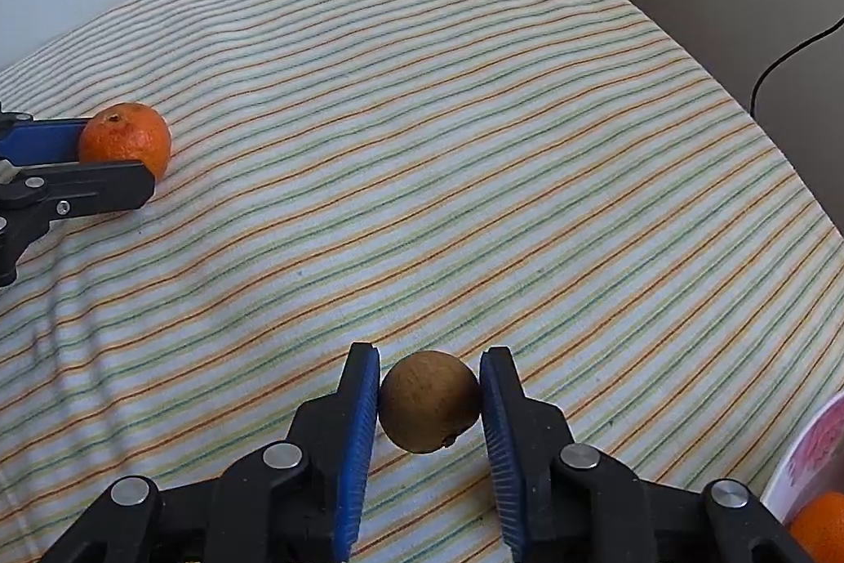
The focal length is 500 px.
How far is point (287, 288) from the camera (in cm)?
16.3
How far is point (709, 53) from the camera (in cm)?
41.2
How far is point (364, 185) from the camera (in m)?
0.190
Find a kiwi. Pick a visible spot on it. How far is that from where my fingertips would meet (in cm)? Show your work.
Where the fingertips would meet: pixel (427, 372), depth ≈ 12.9 cm
Kiwi: pixel (429, 400), depth ≈ 10.9 cm
Forward = object depth − fingertip depth = 10.9 − 12.9 = -2.0 cm
Right of the fingertips ≈ 0.0 cm
Down from the fingertips ≈ 0.1 cm
Straight-line distance = √(forward² + right² + down²) = √((-2.0)² + 0.0² + 0.1²) = 2.0 cm
